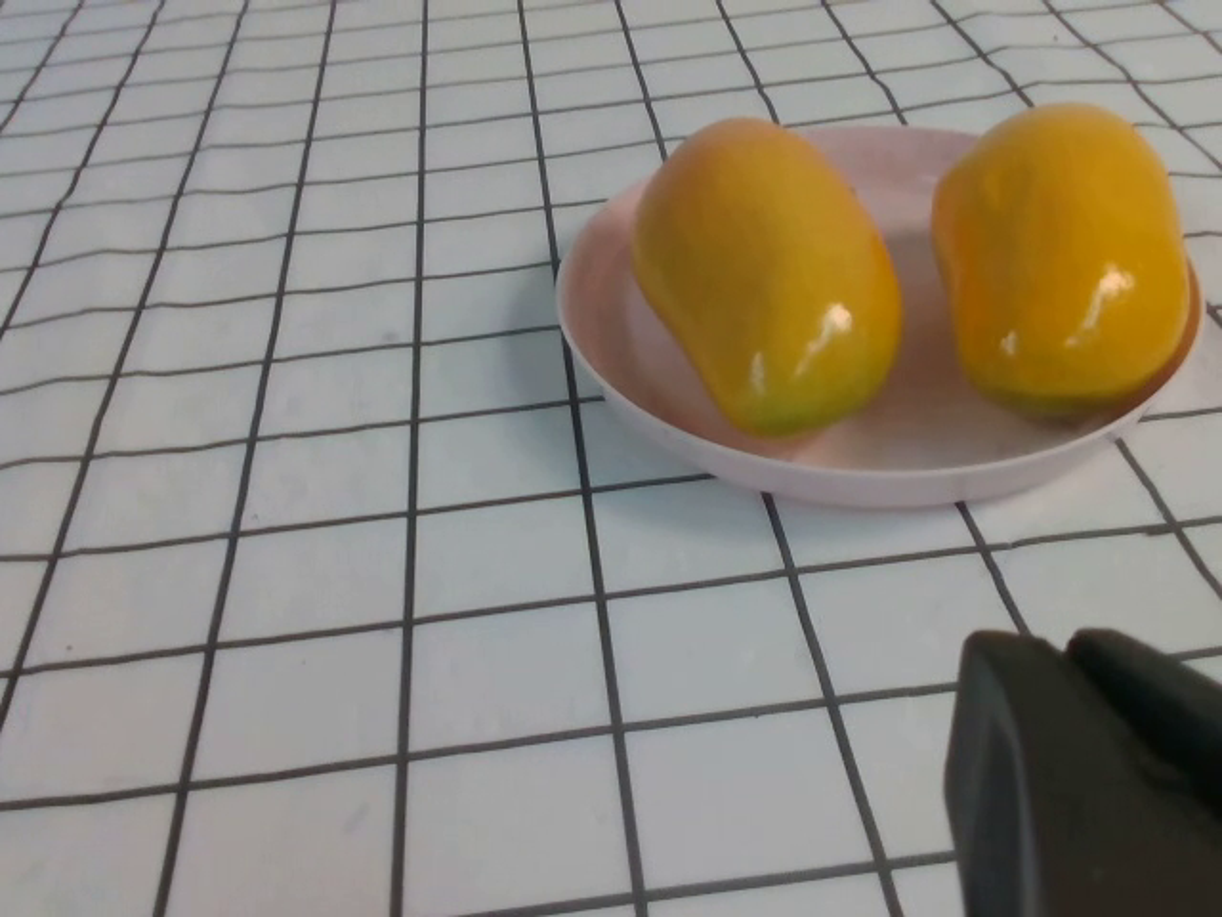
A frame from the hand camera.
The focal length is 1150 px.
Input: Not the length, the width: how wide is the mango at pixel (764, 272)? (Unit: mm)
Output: 61 millimeters
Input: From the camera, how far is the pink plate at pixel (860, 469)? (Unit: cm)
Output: 30.5 centimeters
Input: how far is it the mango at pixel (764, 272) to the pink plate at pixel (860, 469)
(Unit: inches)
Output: 2.3 inches
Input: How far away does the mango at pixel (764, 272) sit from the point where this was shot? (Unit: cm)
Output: 29.8 centimeters
